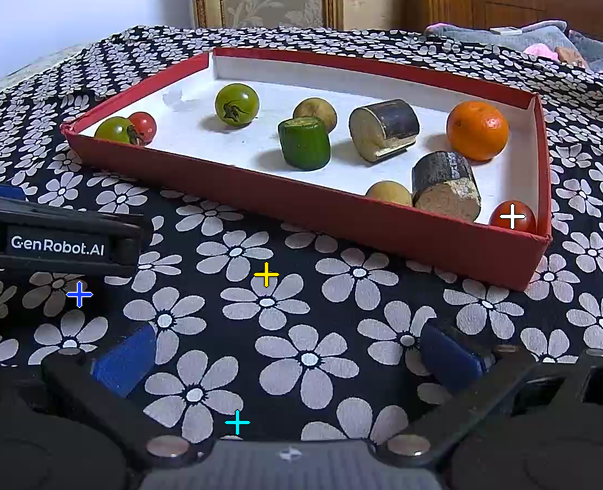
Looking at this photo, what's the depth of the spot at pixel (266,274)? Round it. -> Approximately 19 centimetres
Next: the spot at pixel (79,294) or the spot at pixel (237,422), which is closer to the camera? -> The spot at pixel (237,422)
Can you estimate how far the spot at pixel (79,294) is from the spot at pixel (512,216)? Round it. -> Approximately 21 centimetres
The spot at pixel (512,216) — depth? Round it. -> Approximately 18 centimetres
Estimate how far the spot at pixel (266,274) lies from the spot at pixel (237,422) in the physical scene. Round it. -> Approximately 8 centimetres
